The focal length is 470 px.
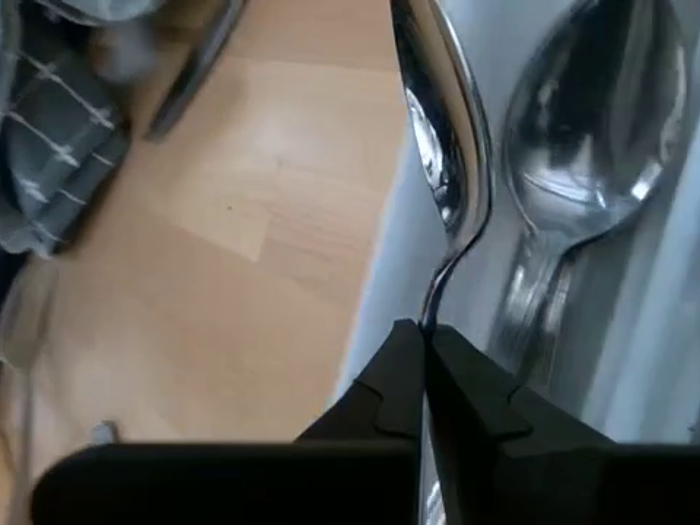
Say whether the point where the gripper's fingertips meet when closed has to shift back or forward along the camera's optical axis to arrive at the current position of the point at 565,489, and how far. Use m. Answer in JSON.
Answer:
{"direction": "back", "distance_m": 0.067}

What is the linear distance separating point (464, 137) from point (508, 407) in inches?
2.49

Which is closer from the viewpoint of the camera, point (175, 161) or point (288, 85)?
point (288, 85)

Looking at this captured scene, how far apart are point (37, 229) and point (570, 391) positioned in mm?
331

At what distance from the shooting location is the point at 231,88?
0.838ft

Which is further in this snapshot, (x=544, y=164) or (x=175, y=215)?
(x=175, y=215)

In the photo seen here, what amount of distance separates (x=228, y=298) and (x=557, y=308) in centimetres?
16.0

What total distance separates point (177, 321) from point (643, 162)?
8.96 inches

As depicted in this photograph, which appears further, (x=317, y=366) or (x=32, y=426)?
(x=32, y=426)

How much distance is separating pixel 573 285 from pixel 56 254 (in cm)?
36.3

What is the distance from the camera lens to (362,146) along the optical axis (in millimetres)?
195

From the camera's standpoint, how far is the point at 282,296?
0.213m

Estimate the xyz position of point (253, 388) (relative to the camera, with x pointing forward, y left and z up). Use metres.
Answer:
(0.218, 0.043, -0.057)

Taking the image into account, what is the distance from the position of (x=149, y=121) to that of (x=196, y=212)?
0.085m

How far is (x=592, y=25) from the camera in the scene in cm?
11.2

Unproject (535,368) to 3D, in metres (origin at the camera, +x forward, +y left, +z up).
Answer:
(0.127, -0.051, -0.029)

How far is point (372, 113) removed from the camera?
0.194 meters

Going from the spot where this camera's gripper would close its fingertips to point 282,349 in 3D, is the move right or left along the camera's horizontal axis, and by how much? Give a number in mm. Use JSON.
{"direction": "left", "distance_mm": 47}

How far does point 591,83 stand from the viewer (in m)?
0.114

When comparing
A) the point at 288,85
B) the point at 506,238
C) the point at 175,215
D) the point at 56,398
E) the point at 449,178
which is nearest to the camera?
the point at 449,178

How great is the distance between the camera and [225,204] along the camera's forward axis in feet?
0.809

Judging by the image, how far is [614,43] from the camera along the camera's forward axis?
11.0cm

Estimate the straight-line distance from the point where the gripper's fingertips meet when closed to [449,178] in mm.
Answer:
38

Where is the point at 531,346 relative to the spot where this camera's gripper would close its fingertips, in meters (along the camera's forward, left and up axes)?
(0.020, -0.032, -0.005)

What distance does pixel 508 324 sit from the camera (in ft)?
0.431

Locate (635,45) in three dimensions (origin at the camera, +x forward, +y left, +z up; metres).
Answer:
(0.109, -0.068, 0.052)

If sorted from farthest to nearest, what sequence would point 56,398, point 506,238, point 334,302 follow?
point 56,398, point 334,302, point 506,238
